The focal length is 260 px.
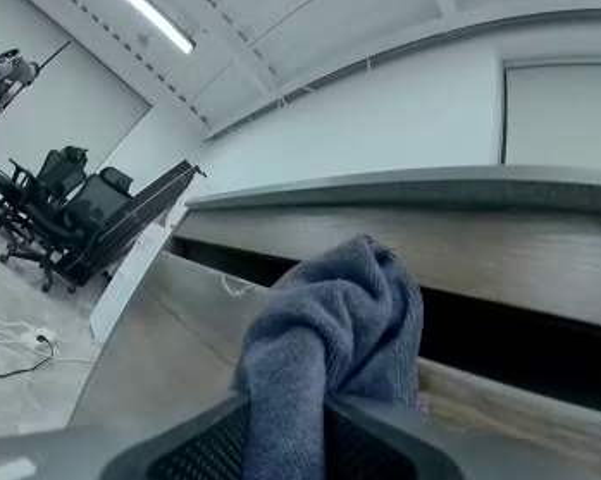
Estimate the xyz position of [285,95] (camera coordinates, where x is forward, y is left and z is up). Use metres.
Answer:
(2.462, 0.148, 1.468)

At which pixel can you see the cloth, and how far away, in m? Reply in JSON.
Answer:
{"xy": [326, 339], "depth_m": 0.092}

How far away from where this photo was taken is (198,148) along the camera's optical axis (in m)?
3.749

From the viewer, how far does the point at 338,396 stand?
3.37 inches

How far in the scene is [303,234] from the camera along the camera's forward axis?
18.4 centimetres

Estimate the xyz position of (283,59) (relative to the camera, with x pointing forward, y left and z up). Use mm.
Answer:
(2294, 156, 1783)

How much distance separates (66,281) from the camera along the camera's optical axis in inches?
68.75

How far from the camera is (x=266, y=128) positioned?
2415 millimetres

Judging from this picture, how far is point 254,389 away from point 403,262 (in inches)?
3.55

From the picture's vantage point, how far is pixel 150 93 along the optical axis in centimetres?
319.9

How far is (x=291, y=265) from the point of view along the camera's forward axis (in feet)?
0.587

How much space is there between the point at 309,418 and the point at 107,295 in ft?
5.964

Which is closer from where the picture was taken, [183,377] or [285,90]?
[183,377]

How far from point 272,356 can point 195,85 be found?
12.944 ft

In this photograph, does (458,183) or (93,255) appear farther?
(93,255)

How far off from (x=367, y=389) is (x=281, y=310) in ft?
0.151

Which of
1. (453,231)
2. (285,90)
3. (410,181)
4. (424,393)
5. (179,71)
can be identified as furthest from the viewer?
(179,71)

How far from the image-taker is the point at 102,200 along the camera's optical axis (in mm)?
1925
